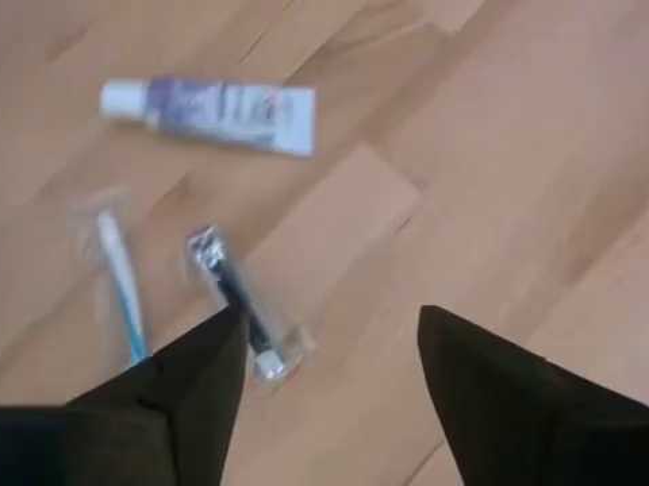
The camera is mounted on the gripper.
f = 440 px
Q1. Numbering the items starting from the image's right edge, which gets number 1, the slim toothbrush near (121, 286) or the black razor near (229, 278)?
a) the slim toothbrush
b) the black razor
A1. b)

Q2. If a tool sweeps the black razor near (229, 278) leftward in the camera image, does the black razor near (229, 278) get closer to the slim toothbrush near (121, 286)?
a) yes
b) no
A2. a)

Q3. Picture a shutter sliding down over the image from the top. Which gets covered first: the small toothpaste tube near (210, 112) or the black razor near (229, 278)?
a) the small toothpaste tube
b) the black razor
A3. a)

